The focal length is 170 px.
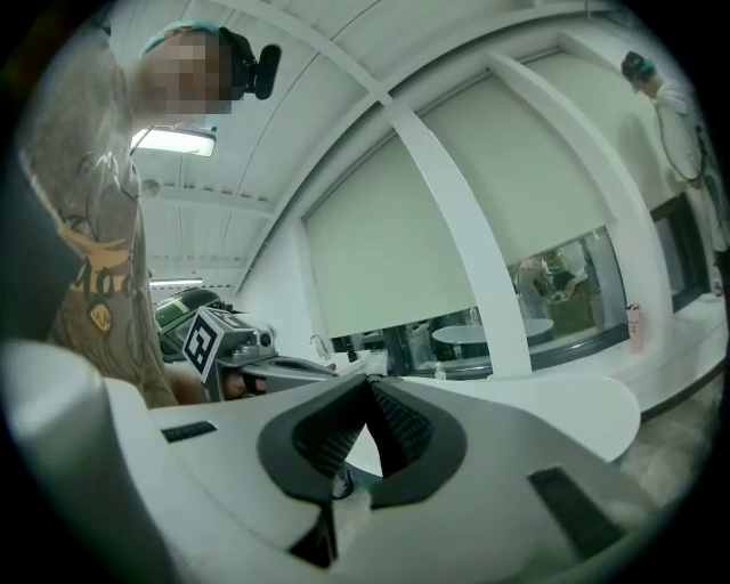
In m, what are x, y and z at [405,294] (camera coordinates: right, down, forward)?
(0.286, 0.036, 1.257)

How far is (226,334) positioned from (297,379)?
0.09m

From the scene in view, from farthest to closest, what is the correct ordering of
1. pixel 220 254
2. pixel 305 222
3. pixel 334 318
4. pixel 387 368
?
pixel 220 254 → pixel 305 222 → pixel 334 318 → pixel 387 368

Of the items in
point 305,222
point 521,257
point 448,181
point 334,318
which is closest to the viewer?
point 521,257

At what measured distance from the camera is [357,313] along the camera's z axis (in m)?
1.58

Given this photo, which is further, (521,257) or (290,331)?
(290,331)

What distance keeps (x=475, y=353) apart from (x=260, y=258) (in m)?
3.48

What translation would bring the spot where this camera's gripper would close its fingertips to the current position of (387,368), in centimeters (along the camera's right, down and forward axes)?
(19.3, 67.4, 138.5)

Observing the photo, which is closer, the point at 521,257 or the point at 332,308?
the point at 521,257

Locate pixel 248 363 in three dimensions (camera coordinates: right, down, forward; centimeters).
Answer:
(-13.3, 8.2, 16.1)

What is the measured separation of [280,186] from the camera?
6.149 feet

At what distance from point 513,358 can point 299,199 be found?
8.048 ft

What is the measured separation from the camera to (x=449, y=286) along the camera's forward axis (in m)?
1.04

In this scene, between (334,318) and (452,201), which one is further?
(334,318)

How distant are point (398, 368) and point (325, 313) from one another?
99.7 cm

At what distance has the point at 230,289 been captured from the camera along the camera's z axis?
3.83 meters

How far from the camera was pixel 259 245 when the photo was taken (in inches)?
101.49

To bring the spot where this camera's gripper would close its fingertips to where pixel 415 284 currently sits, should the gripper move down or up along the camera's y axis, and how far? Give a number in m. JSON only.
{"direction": "up", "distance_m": 0.092}

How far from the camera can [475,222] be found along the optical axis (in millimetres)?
798

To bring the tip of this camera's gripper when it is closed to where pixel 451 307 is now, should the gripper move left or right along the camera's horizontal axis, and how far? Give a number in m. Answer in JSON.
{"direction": "right", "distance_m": 0.551}

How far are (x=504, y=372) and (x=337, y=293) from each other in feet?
5.02

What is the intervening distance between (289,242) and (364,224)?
3.733 feet

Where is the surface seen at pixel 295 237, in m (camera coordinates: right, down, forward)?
(-0.884, -0.651, 2.000)

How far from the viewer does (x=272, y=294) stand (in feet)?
8.28

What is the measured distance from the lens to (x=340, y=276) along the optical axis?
5.639ft

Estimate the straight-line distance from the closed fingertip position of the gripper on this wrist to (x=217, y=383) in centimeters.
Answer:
15.8

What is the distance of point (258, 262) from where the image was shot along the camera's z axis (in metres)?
2.96
